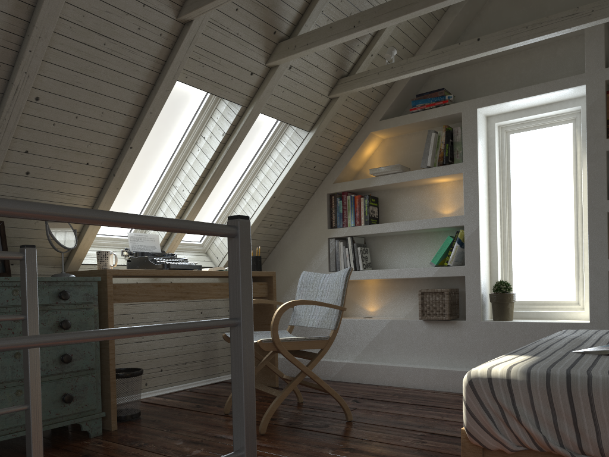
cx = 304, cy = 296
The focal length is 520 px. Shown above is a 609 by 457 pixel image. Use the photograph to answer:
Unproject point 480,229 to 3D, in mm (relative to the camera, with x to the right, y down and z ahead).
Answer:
(1107, -421, 3285)

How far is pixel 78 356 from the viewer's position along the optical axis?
2427 millimetres

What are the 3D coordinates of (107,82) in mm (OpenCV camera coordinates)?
(-872, -949, 2320)

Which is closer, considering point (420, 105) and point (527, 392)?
point (527, 392)

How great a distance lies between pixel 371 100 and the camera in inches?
140

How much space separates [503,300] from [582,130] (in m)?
1.10

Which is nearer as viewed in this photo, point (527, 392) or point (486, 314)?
point (527, 392)

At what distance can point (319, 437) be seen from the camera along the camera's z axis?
7.90 ft

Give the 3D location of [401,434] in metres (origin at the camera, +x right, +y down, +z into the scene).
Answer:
(0.45, 0.64, 2.41)

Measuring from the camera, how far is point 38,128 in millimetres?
2278

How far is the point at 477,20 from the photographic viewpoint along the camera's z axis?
3.43 m

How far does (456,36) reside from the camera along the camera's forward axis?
3.47 metres

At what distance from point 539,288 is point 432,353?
810 mm

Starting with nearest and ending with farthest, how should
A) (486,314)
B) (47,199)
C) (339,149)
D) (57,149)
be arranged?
(57,149)
(47,199)
(486,314)
(339,149)

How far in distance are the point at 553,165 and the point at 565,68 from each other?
1.88ft

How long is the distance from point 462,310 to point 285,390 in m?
1.59

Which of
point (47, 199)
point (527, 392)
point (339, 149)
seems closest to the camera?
point (527, 392)

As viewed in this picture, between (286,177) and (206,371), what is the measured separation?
1.51 meters

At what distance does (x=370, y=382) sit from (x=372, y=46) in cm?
217

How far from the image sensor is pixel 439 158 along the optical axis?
342 centimetres

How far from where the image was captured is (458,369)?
333 centimetres

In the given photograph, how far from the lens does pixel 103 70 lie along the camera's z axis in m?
2.26

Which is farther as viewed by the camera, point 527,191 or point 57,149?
point 527,191
